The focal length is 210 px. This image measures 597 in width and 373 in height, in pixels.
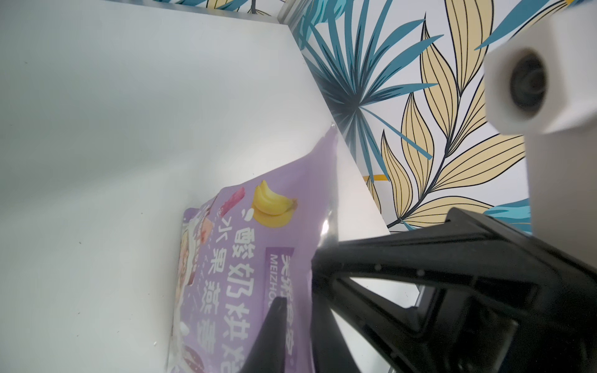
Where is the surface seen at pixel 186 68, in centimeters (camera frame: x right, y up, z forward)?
(-17.5, 17.2, 32.8)

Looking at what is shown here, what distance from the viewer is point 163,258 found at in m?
0.243

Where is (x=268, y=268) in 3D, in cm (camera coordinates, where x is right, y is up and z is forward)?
(-1.6, -4.2, 11.1)

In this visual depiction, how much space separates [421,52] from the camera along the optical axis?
39.6 centimetres

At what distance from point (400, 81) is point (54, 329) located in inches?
23.28

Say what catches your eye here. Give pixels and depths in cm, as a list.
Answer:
- pouch (252, 258): 12.2 cm

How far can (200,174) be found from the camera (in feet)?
0.965

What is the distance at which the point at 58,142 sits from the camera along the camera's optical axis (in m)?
0.218

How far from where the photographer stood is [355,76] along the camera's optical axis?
1.619 ft

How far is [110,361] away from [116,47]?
34.3 centimetres

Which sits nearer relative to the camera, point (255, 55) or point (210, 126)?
point (210, 126)

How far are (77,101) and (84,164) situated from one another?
0.071 metres

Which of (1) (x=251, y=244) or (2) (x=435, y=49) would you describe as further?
(2) (x=435, y=49)

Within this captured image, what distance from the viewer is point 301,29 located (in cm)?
54.1

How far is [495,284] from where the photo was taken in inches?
2.76

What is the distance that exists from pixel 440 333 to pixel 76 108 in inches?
14.52

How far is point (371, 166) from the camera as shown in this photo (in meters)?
0.553

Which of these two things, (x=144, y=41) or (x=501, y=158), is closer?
(x=144, y=41)
